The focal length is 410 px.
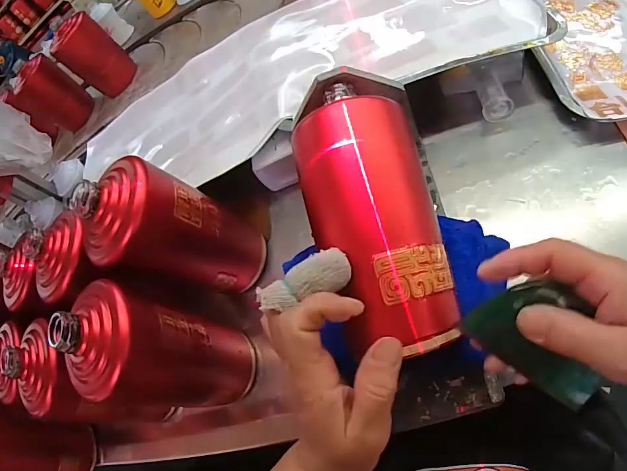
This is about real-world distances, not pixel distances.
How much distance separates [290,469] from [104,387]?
135 millimetres

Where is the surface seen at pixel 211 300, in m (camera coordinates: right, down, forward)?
(-0.108, 0.063, 0.410)

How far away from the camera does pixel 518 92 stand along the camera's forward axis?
367mm

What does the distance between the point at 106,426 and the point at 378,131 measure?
17.18 inches

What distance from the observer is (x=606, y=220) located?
0.939 ft

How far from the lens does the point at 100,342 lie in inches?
9.05

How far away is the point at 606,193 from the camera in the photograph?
0.963 feet

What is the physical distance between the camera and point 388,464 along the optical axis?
316 mm

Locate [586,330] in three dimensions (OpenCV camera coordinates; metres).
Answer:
(0.129, 0.045, 0.159)

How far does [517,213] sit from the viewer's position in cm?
32.0

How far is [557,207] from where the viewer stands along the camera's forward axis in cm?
30.7

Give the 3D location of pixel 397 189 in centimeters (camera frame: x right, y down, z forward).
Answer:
(5.2, -2.9, 25.0)

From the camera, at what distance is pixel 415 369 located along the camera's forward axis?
29.6 centimetres

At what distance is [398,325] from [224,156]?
0.830 feet

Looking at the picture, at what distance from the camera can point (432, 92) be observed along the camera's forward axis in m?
0.398
